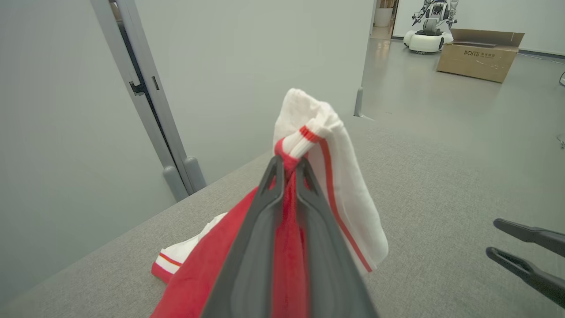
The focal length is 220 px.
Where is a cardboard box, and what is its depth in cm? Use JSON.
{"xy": [479, 59], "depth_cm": 222.7}
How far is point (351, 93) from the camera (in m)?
1.191
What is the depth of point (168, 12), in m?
0.503
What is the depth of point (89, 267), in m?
0.280
